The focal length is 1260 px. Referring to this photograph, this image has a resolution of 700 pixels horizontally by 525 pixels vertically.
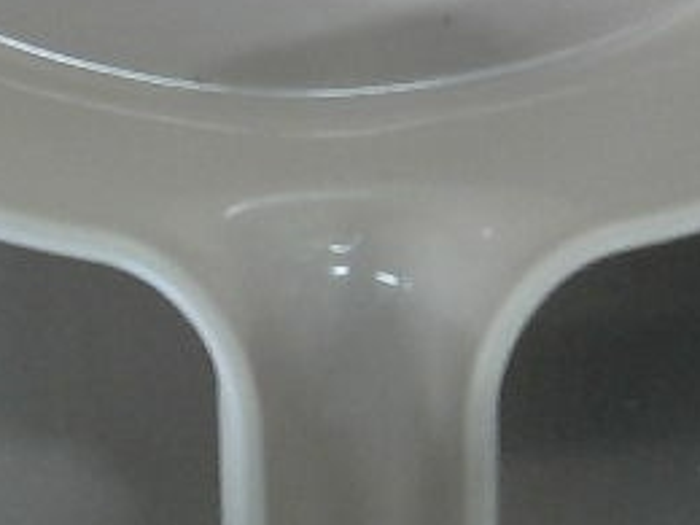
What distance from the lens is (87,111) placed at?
18.1 cm

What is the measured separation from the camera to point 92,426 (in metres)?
0.201

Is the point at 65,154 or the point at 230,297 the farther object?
the point at 65,154

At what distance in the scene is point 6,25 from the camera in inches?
7.25

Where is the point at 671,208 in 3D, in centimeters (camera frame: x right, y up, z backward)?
(3.5, 0.6, -14.2)

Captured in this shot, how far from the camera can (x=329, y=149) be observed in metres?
0.179

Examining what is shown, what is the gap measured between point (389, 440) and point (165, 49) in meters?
0.075

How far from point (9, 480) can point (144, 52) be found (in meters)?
0.073

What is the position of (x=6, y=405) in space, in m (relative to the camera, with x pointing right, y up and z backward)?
(-0.055, -0.023, -0.199)

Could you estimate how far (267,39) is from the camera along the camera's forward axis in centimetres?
18.9

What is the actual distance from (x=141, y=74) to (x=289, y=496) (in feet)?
0.247

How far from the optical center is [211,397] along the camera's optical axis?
202mm

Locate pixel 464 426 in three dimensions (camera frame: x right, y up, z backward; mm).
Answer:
(12, -18, -138)

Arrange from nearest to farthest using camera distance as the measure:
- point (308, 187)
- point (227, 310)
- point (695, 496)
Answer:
point (227, 310), point (308, 187), point (695, 496)

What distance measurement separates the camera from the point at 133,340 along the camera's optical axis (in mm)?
199

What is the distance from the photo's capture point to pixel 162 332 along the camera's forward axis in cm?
19.9

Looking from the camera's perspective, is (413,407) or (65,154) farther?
(65,154)

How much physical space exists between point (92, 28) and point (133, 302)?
1.67 inches

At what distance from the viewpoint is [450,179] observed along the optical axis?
165 millimetres

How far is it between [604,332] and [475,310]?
0.070m

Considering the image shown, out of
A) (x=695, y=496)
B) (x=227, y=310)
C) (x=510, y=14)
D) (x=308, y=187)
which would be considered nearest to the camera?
(x=227, y=310)

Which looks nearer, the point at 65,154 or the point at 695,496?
the point at 65,154

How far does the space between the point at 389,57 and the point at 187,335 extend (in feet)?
0.174
